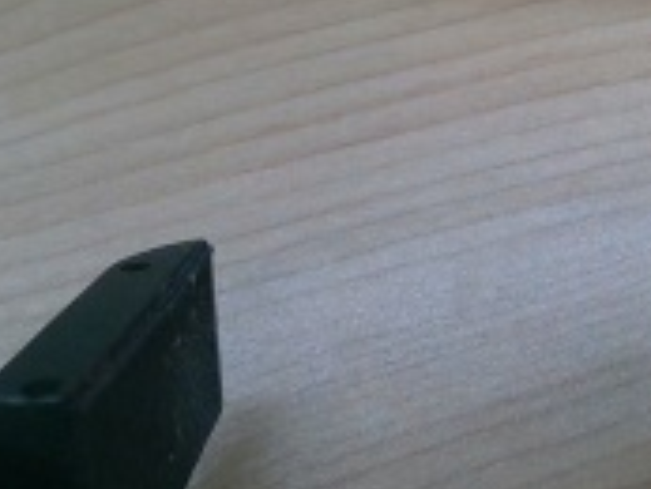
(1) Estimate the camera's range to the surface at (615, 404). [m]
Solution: 0.112 m from the camera.
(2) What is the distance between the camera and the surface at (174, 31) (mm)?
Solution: 149 mm from the camera.
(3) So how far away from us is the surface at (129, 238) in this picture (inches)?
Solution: I'd estimate 5.1 in.
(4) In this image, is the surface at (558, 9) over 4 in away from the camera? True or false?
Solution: True.
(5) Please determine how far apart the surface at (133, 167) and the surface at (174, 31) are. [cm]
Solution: Approximately 2.9 cm.
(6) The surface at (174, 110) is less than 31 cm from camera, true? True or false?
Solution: True.
